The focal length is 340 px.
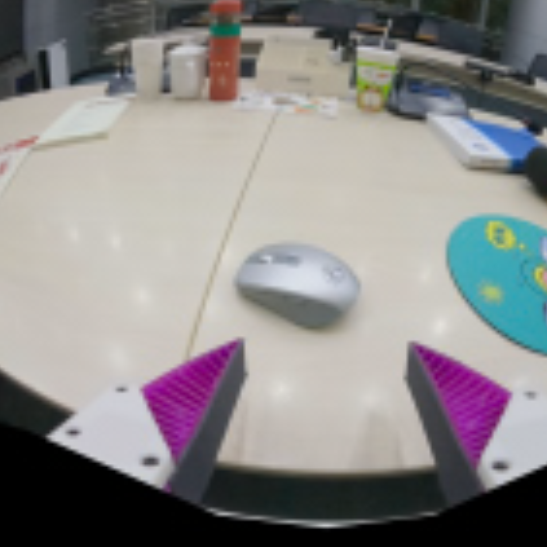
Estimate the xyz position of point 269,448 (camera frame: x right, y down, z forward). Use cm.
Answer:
(-0.6, 11.0, 19.3)

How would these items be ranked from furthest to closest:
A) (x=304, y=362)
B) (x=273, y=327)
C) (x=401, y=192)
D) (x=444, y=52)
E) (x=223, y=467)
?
(x=444, y=52) > (x=401, y=192) > (x=273, y=327) > (x=304, y=362) > (x=223, y=467)

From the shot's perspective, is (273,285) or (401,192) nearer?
(273,285)

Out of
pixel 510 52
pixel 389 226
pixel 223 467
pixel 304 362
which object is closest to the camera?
pixel 223 467

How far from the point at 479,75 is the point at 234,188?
5.884 ft

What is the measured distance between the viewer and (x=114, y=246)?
0.320m

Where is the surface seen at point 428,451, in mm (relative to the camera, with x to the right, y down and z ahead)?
(94, 122, 183)

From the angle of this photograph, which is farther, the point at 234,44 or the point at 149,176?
the point at 234,44

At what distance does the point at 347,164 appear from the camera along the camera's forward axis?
45.1 cm

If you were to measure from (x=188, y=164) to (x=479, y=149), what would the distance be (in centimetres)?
46.5

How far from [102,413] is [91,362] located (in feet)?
0.534

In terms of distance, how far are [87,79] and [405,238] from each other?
529.5 cm

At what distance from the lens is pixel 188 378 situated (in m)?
0.129

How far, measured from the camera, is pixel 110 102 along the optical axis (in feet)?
2.067

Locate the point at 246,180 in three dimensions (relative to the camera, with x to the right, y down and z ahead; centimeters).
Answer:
(-3.6, -11.5, 41.4)

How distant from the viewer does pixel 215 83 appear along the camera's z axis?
61.6cm

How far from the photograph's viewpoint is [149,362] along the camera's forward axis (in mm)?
234

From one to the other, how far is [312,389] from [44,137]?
0.650m

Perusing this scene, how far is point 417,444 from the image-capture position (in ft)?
0.618

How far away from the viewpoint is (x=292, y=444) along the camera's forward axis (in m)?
0.195

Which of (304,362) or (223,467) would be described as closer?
(223,467)

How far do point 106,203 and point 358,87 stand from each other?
50.3cm

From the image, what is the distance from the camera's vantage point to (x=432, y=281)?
29.3 cm
